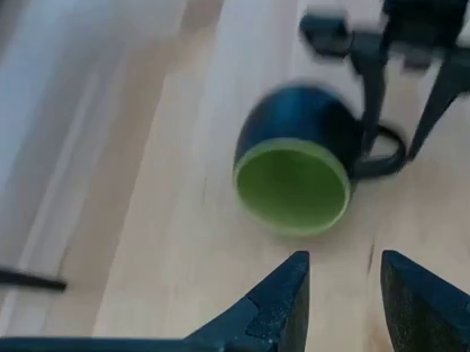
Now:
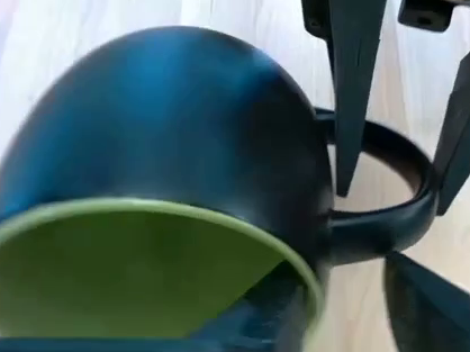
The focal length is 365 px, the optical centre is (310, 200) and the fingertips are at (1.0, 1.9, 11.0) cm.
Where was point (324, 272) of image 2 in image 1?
[354, 185]
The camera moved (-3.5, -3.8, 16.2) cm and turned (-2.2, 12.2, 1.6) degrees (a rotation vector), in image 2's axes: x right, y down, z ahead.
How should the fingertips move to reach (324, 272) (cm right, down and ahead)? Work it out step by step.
Match in image 1: (354, 185)
Lens distortion: small
Without the rotation = (354, 185) rotated by (2.2, -12.2, -1.6) degrees = (275, 171)
Shift in y = 171 - 272 = -101 px
Pixels from centre = 171 - 200 = -29 px
Depth = (focal length · move down - pixels from centre · move ahead) / shift = (365 · (-3.8) - (-29) · 16.2) / (-101) = (-1387 - (-469.8)) / (-101) = -917.2 / (-101) = 9.1 cm
Right of the camera = (x - centre x) · depth / focal length = (324 - 310) · 9.1 / 365 = 0.3 cm
Down from the camera = (y - centre y) · depth / focal length = (272 - 200) · 9.1 / 365 = 1.8 cm
Offset = (right, down, depth) - fingertips = (0.3, 1.8, 9.1) - (1.0, 1.9, 11.0) = (-0.7, -0.1, -1.9) cm
Between the fingers? yes
